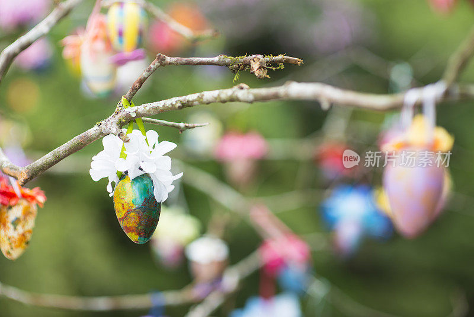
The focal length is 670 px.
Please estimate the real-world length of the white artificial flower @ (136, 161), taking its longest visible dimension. About 8.0 cm.
